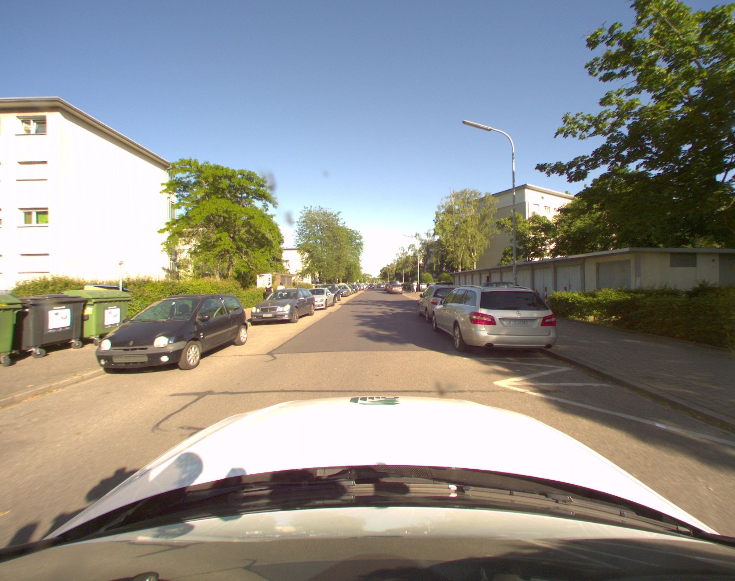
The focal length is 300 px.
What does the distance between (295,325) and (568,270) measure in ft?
54.8

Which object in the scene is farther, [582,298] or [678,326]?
[582,298]

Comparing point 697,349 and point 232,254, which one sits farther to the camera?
point 232,254

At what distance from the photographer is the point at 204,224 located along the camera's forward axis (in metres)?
24.0

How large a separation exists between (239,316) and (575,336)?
28.6ft

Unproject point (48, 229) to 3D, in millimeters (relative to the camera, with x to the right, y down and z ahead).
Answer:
(-18505, -3503, 17410)

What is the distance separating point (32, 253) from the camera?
57.5 ft

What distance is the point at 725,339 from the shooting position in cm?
577

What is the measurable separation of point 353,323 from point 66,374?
25.6ft

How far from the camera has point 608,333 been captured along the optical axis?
25.9 feet

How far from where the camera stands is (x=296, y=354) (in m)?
6.84

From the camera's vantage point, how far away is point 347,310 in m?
17.3

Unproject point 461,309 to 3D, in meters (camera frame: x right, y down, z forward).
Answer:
(2.16, 0.42, 6.86)

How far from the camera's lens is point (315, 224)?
66598 millimetres

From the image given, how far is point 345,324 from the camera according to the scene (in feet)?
36.6

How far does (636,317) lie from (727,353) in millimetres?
2577

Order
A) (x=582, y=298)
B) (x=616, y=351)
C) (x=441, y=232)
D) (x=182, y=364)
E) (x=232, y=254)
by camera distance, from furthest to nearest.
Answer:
(x=441, y=232) > (x=232, y=254) > (x=582, y=298) > (x=616, y=351) > (x=182, y=364)

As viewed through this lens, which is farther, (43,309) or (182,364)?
(43,309)

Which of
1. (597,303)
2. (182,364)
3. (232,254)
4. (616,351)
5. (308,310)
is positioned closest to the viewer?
(182,364)

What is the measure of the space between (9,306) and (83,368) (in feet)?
6.69

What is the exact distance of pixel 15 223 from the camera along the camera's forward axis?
17512 millimetres

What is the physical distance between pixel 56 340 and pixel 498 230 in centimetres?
5001

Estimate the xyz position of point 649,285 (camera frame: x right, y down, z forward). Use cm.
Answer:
(1231, -20, 1298)
